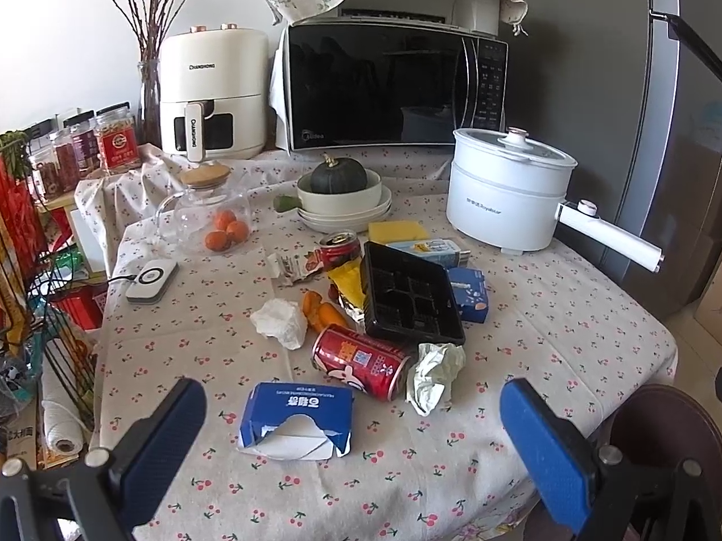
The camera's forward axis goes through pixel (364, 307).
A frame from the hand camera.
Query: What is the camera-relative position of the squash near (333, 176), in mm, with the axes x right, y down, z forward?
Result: [-31, -180, 571]
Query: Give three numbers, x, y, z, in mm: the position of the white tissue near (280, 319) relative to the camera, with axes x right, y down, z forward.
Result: [-78, 39, 374]
